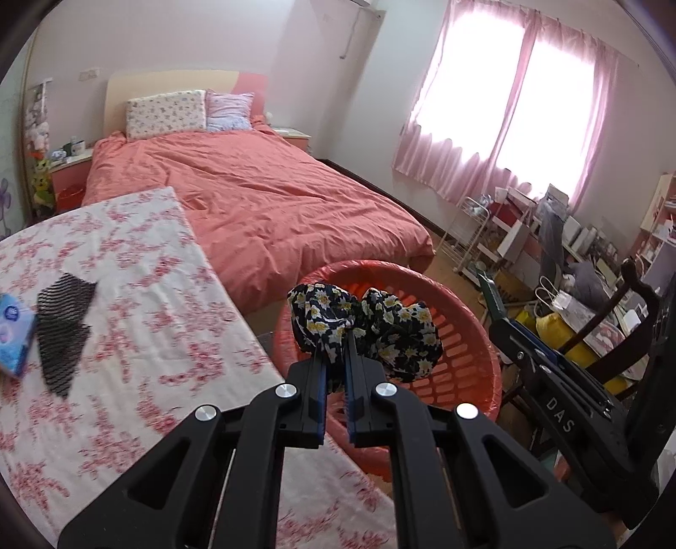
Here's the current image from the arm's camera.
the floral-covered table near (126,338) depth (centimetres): 17
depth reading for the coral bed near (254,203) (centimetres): 94
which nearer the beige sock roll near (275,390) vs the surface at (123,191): Not visible.
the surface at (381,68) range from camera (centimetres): 224
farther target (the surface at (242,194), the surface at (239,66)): surface at (239,66)
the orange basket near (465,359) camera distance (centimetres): 33
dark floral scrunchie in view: Yes.
